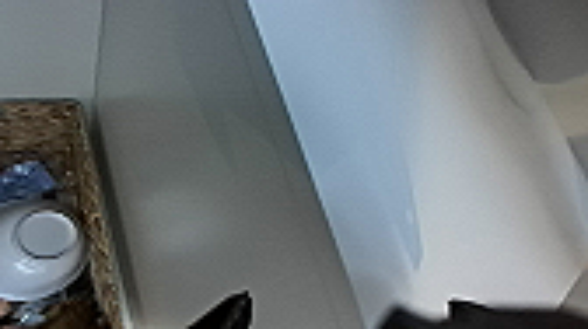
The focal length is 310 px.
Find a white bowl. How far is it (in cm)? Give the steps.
Position in the image: (40, 236)
Endpoints: (42, 201), (42, 295)
Size in the image = 295 − 201 = 94 px
Actual size ≈ 16.9 cm
Depth = focal length × actual size / size in the image = 310 × 16.9 / 94 = 55.7 cm
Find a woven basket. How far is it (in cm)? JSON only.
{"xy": [43, 138], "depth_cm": 62.5}
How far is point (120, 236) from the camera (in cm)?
55.9
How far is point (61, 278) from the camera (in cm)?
56.7
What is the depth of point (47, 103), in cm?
61.1
